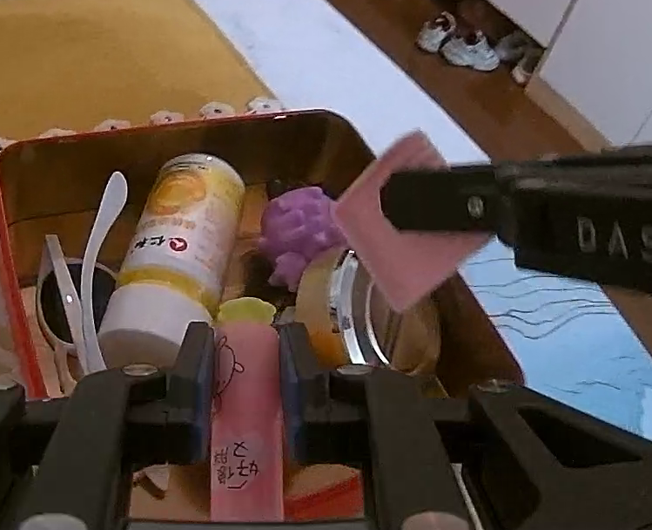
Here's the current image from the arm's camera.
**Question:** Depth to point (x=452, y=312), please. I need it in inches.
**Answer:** The camera is 11.7 inches from point (x=452, y=312).

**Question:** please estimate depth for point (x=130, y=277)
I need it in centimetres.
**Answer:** I'd estimate 25.3 centimetres.

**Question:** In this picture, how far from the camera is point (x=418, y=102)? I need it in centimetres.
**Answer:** About 49.1 centimetres from the camera.

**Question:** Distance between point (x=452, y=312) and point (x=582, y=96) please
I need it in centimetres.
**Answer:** Around 189.8 centimetres, point to point.

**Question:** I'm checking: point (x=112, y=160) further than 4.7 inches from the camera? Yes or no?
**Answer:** Yes

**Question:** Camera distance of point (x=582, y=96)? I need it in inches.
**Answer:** 76.4 inches or so.

